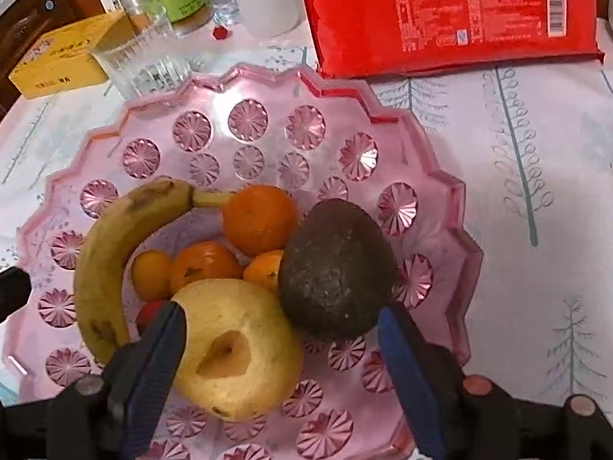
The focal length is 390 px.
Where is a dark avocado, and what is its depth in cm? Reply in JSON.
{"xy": [338, 267], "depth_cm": 16.2}
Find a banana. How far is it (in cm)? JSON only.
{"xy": [162, 201], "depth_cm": 24.6}
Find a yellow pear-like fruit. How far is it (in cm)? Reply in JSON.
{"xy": [240, 367], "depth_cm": 16.0}
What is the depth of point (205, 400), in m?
0.16
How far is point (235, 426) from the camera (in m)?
0.17
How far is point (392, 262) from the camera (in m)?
0.17
